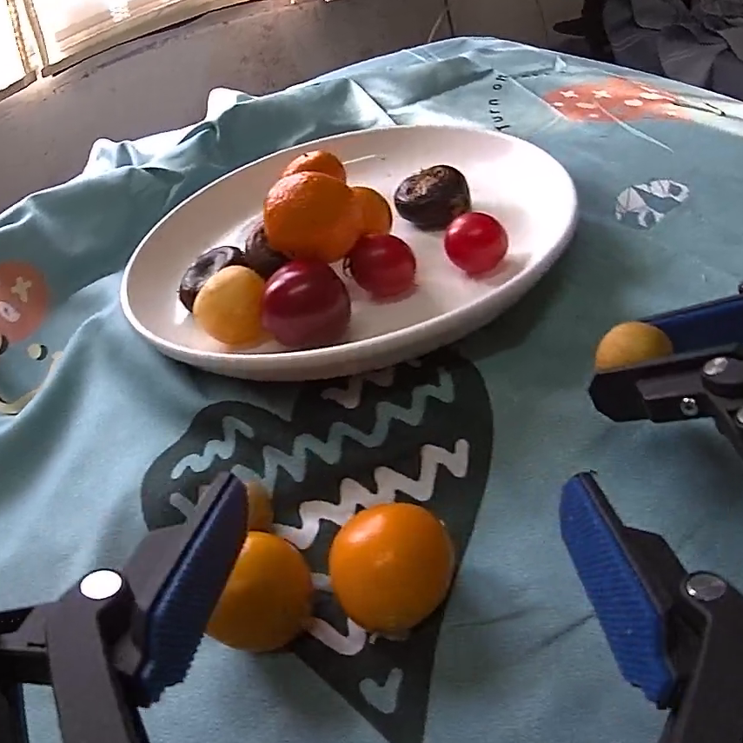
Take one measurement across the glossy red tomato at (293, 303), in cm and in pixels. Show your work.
True size ~ 3.7 cm
Endpoints: (262, 303), (349, 303)
Size in the image = 349 - 262 = 87 px
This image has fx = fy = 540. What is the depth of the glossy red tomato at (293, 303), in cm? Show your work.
Depth = focal length * true size / size in the image = 540 * 3.7 / 87 = 23.0 cm
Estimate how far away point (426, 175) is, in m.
0.305
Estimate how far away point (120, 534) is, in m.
0.175
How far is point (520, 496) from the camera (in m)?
0.175
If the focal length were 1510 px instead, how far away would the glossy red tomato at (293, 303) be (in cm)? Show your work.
Depth = focal length * true size / size in the image = 1510 * 3.7 / 87 = 64.2 cm
